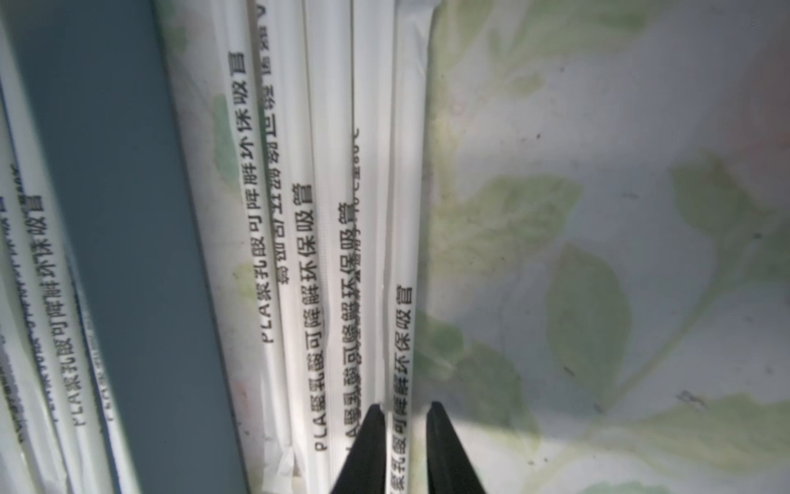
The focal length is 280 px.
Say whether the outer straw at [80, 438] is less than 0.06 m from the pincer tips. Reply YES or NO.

NO

